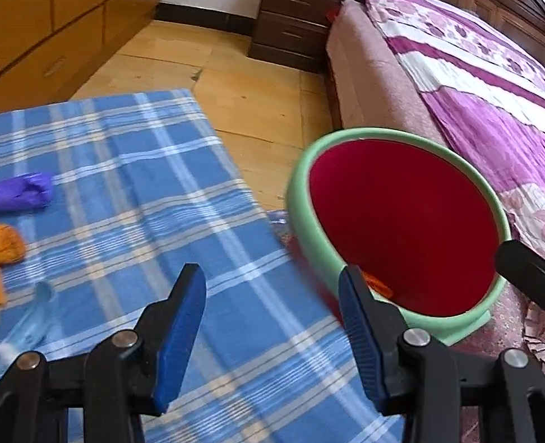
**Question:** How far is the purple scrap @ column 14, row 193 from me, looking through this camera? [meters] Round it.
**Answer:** 0.22 m

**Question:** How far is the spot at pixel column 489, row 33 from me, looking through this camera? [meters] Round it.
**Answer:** 1.51 m

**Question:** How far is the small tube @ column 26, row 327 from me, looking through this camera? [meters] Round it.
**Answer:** 0.18 m

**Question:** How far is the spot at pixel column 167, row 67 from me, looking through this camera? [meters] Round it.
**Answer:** 1.50 m

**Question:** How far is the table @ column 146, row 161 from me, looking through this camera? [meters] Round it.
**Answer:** 0.31 m

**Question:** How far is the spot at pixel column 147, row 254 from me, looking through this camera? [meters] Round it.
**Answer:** 0.25 m

